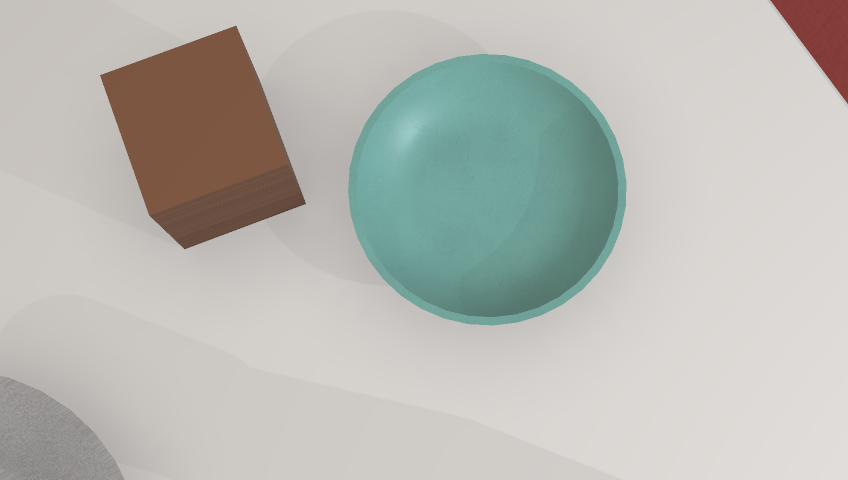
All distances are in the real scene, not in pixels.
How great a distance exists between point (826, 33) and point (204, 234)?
0.897m

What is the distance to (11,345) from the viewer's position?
488mm

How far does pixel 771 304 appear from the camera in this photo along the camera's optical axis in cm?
48.9

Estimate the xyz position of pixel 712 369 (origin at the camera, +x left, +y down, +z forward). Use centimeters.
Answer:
(-10.7, 4.8, 48.4)

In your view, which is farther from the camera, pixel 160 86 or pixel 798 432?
pixel 798 432

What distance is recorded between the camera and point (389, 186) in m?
0.491

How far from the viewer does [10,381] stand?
46.6 centimetres

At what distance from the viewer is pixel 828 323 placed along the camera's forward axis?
1.598 ft

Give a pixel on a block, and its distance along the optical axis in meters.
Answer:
(202, 139), 0.438 meters

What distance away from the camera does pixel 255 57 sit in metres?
0.508

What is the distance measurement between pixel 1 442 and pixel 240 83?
0.519ft

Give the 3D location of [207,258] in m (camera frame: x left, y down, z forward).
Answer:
(0.082, 0.007, 0.494)

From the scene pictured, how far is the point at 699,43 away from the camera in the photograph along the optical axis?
1.666 feet

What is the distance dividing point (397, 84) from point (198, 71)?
0.092 meters

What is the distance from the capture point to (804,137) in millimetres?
501

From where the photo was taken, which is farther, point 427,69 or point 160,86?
point 427,69

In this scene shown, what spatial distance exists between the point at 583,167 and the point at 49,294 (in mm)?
206
